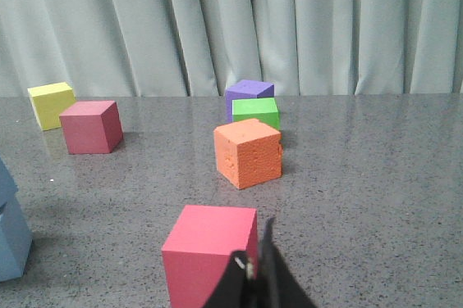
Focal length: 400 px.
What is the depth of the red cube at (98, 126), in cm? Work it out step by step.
Real size ≈ 8.0 cm
Edges: (63, 129), (120, 125)
Size in the image = √((120 − 63)² + (129 − 125)²) = 57 px
Distance from the camera = focal length × real size ÷ size in the image = 400 × 8.0 ÷ 57 = 56.1 cm
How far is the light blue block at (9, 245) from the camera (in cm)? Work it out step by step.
Real size ≈ 7.0 cm
Edges: (9, 200), (9, 278)
Size in the image = 278 − 200 = 78 px
Distance from the camera = focal length × real size ÷ size in the image = 400 × 7.0 ÷ 78 = 35.9 cm
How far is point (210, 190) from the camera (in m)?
0.483
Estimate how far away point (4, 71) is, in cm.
85.1
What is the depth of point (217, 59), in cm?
78.6
